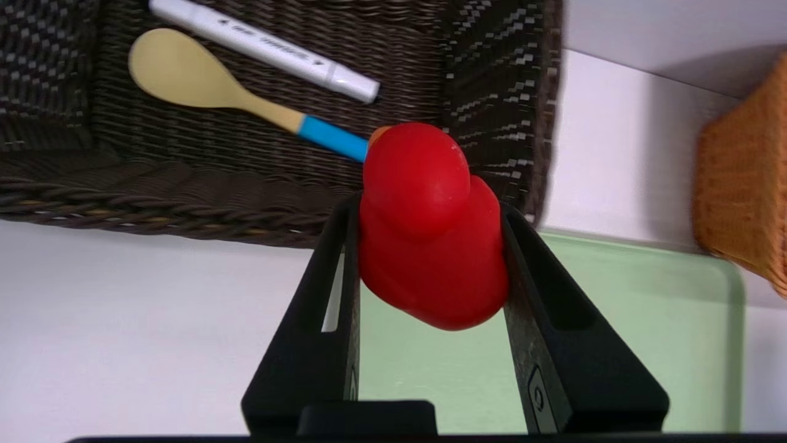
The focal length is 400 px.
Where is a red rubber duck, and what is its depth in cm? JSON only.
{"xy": [433, 263], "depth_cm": 11.5}
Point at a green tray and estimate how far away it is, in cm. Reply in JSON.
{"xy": [665, 294], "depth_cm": 36.8}
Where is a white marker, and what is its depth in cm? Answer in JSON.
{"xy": [361, 87], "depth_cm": 26.3}
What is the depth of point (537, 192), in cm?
21.8
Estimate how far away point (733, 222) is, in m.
0.33
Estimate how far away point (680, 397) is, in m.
0.36
